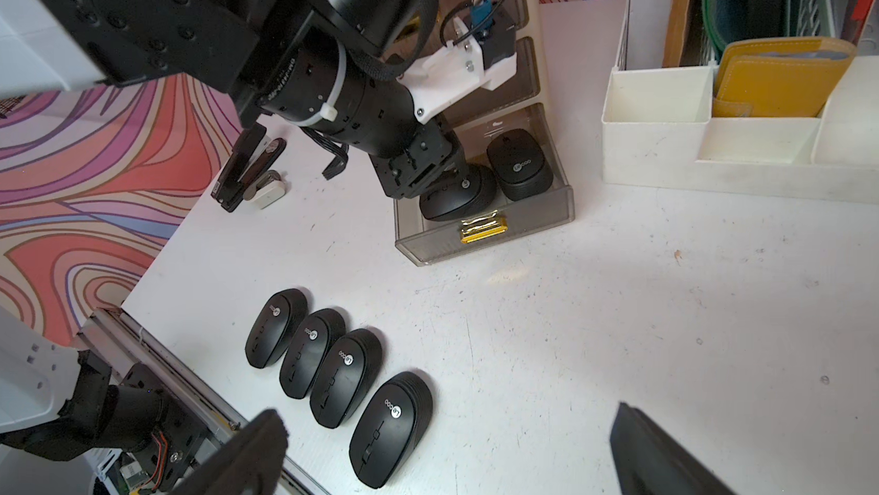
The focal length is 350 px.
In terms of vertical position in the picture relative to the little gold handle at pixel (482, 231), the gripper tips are further down.
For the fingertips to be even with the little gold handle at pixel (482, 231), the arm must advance 27.9 centimeters.
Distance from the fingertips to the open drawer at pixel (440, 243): 30.1 centimeters.
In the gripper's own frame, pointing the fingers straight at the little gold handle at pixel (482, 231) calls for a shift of 2.7 centimeters right and 8.6 centimeters down.
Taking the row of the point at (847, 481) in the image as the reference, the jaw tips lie above it.
